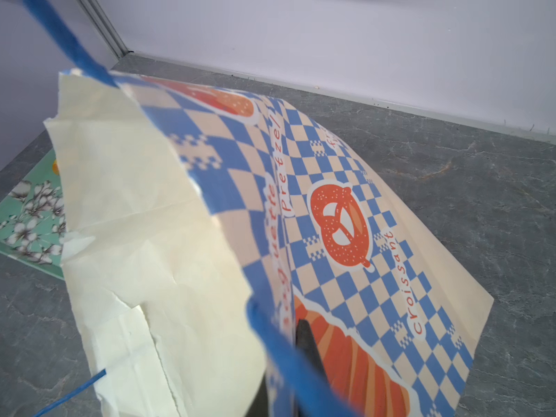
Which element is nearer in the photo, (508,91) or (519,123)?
(508,91)

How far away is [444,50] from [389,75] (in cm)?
10.0

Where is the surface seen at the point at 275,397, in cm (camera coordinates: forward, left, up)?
(6.1, 0.0, -4.4)

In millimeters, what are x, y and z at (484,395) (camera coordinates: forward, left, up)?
(276, -253, -214)

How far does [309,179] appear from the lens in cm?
17.1

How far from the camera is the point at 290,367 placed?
0.069 meters

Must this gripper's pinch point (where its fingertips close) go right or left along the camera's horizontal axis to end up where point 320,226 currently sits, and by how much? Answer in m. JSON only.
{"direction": "right", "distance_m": 0.024}

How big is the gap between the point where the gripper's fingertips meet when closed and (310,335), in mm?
15

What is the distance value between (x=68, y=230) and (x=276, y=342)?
0.197 meters

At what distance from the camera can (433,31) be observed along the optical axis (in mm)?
381

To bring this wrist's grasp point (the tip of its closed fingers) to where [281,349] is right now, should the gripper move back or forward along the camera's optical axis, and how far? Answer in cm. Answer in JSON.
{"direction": "back", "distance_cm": 2.0}

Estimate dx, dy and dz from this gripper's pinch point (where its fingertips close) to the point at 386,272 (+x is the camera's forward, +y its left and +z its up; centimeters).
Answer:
(6.5, -7.1, 0.6)

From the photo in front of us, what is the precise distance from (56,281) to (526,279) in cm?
73.3

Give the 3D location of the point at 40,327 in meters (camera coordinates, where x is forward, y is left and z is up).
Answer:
(0.388, 0.360, -0.169)

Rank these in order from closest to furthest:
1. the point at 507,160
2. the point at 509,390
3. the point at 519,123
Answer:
the point at 509,390, the point at 507,160, the point at 519,123

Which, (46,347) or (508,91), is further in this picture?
(508,91)

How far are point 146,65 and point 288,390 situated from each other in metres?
0.813

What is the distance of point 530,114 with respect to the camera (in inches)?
16.57

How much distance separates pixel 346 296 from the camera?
0.441 ft

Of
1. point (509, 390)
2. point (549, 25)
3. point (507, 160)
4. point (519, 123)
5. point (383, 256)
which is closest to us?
point (383, 256)

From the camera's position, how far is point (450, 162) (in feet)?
1.360

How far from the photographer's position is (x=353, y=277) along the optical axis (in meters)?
0.146

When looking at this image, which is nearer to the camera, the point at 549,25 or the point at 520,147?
the point at 549,25

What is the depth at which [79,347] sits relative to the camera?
1.202 ft

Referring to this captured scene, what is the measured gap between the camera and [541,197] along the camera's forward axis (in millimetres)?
366

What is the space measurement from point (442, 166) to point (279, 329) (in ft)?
1.536

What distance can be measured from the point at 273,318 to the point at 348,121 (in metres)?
0.483
